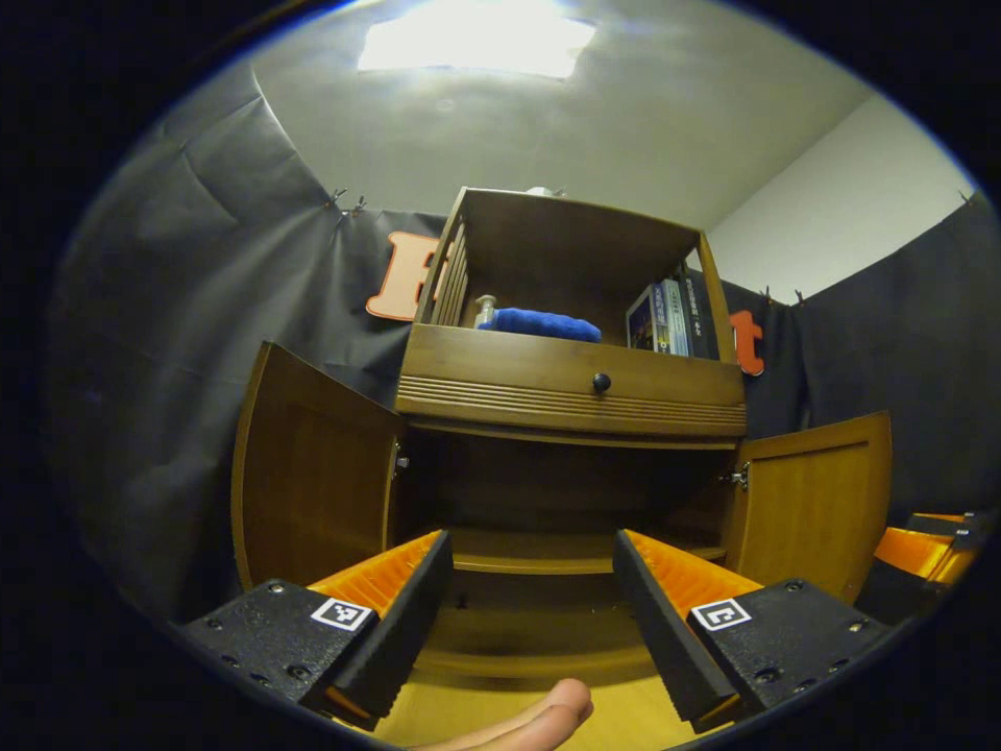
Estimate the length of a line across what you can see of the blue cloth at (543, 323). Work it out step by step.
Actual span ≈ 16.8 cm
Opposite edges: (493, 317), (600, 331)
Span in the image = √((600 - 493)² + (331 - 317)²) = 108 px
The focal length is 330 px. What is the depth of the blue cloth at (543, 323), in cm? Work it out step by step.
Distance = focal length · actual span / span in the image = 330 · 16.8 / 108 = 51.3 cm
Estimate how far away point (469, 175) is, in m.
1.89
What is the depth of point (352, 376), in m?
0.73
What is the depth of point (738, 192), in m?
1.86
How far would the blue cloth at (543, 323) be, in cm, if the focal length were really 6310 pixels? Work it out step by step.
Distance = focal length · actual span / span in the image = 6310 · 16.8 / 108 = 981.6 cm
